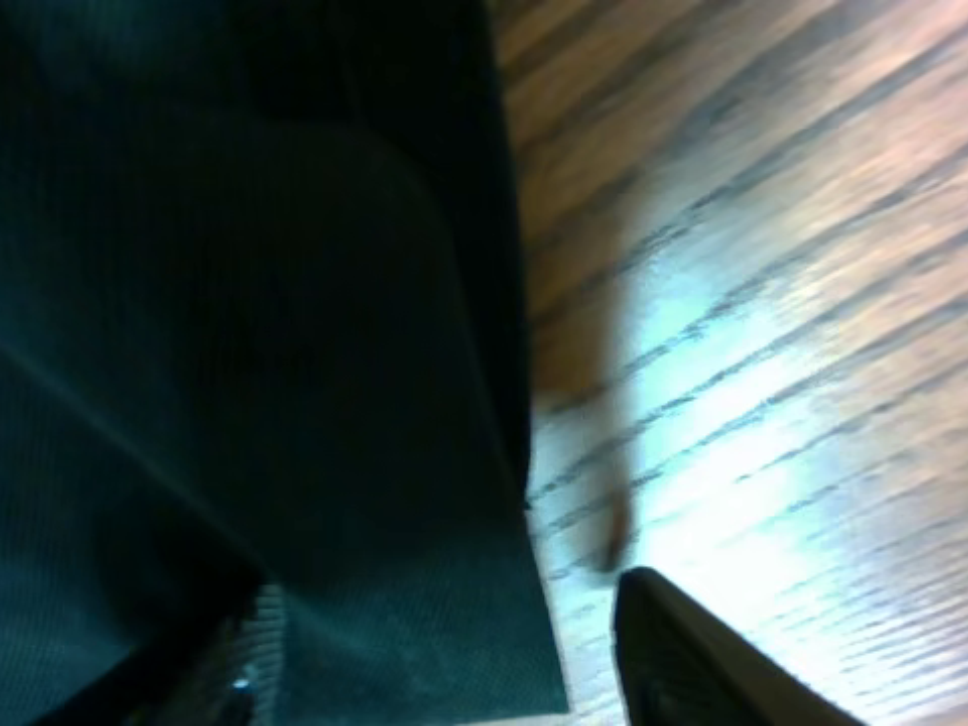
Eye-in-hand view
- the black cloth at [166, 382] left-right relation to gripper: left
